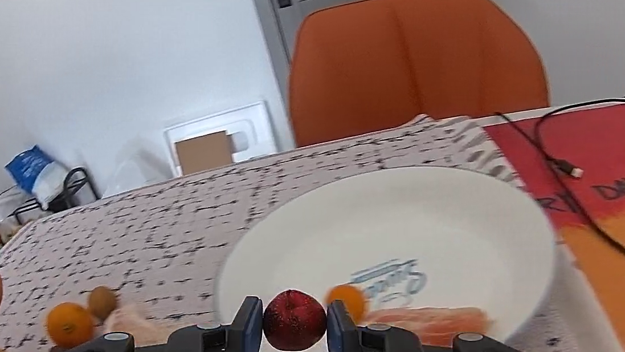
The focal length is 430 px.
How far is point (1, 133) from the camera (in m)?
1.846
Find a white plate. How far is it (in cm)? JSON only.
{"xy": [429, 237], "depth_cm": 29.3}
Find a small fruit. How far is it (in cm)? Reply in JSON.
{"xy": [293, 316], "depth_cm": 12.4}
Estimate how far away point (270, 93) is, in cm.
173.0
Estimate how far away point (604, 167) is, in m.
0.324
